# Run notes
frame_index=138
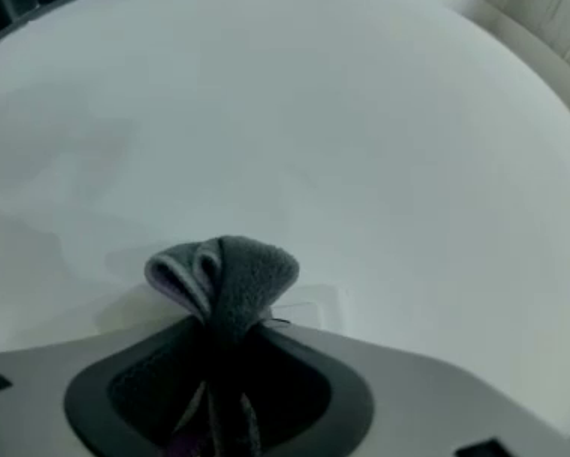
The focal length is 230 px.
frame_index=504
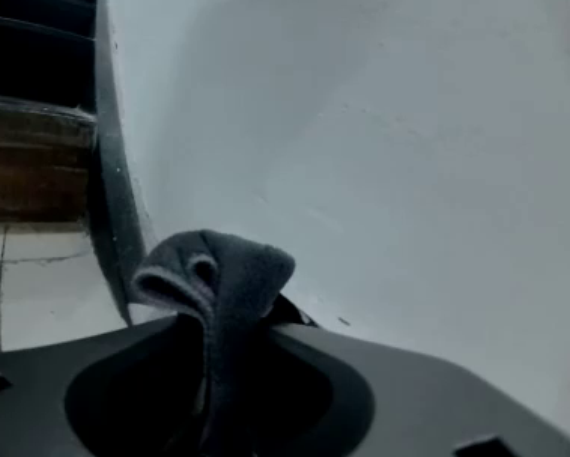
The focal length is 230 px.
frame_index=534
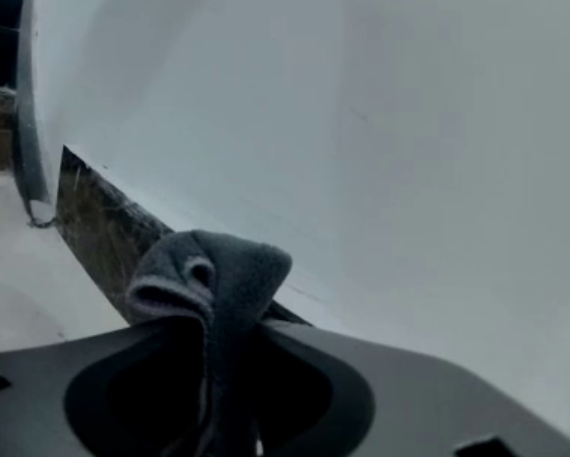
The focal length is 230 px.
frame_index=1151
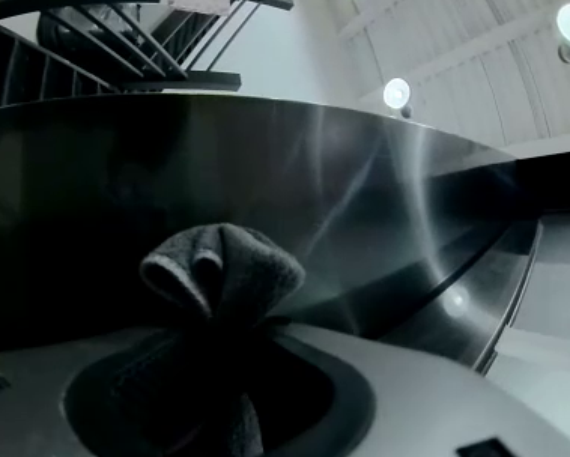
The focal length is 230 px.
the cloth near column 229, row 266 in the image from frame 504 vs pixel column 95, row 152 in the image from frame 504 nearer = the cloth near column 229, row 266 in the image from frame 504
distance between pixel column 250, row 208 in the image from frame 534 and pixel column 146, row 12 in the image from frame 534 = 21.2cm
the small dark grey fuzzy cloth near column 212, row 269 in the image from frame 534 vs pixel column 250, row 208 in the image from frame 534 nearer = the small dark grey fuzzy cloth near column 212, row 269 in the image from frame 534
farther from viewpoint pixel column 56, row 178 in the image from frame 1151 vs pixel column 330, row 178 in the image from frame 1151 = pixel column 330, row 178 in the image from frame 1151
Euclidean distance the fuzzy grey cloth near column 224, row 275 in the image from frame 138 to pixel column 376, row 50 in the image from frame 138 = 44.9cm
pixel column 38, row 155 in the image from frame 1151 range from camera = 7.4cm
